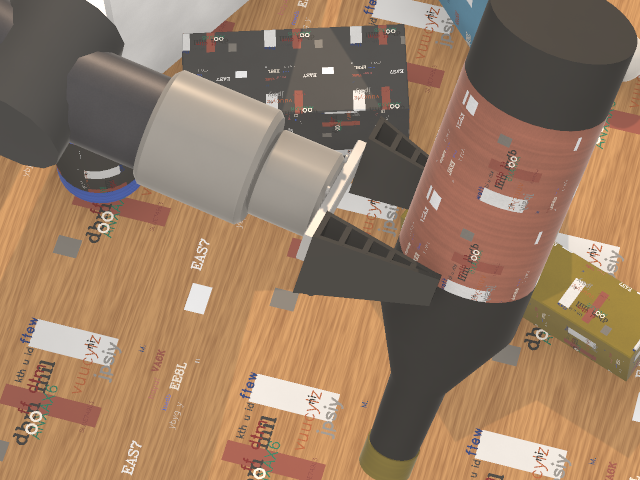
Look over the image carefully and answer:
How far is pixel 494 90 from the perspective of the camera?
127.0 cm

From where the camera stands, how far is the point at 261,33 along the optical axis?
1752mm

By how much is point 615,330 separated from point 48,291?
1.242ft

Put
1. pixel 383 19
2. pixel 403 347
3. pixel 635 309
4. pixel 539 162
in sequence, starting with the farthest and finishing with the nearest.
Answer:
pixel 383 19, pixel 635 309, pixel 403 347, pixel 539 162

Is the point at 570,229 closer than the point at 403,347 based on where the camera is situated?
No

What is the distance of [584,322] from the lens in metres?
1.688

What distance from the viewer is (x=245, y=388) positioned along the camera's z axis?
5.627ft

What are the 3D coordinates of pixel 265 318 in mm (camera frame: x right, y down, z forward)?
(-36, 52, 1738)

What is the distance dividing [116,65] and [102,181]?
0.393m

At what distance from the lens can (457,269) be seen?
1.324 metres

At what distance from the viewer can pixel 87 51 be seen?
1.365 metres

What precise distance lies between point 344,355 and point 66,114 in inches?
16.50

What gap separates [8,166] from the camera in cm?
179.5

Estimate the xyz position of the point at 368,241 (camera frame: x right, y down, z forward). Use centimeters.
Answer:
(2.5, 0.1, 132.3)

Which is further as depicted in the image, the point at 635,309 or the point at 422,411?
the point at 635,309

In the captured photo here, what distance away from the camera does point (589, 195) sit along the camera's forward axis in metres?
1.773

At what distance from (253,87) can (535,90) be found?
1.634 feet

